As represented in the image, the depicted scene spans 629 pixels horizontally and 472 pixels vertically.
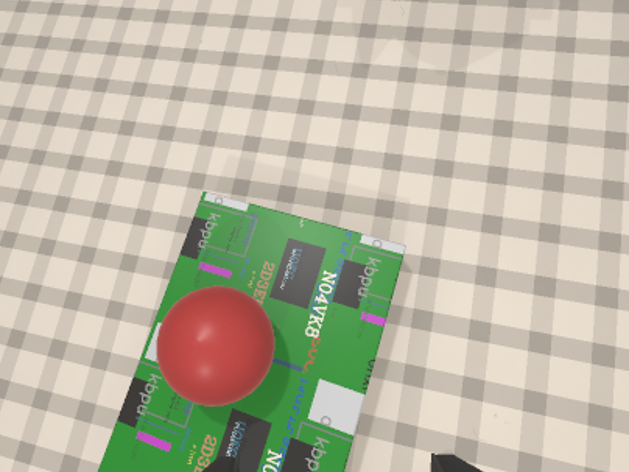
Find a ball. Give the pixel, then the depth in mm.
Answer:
[215, 346], 185 mm

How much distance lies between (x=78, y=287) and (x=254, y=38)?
0.218 meters

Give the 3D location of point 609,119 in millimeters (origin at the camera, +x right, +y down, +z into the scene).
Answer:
(182, -72, 284)

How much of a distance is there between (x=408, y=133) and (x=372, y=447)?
194 millimetres

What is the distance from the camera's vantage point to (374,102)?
0.997 feet

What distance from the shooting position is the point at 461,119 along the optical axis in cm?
29.4

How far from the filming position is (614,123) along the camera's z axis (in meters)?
0.283

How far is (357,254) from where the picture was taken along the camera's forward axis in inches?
9.63

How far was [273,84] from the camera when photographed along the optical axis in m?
0.316

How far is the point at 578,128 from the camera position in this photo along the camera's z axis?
0.932 feet

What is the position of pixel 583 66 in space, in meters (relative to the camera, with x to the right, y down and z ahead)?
(0.172, -0.109, 0.294)

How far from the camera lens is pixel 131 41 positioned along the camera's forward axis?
0.340 metres

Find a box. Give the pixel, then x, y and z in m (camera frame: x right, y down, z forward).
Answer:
[287,415], at (-0.015, 0.092, 0.228)

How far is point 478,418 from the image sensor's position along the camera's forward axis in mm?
249
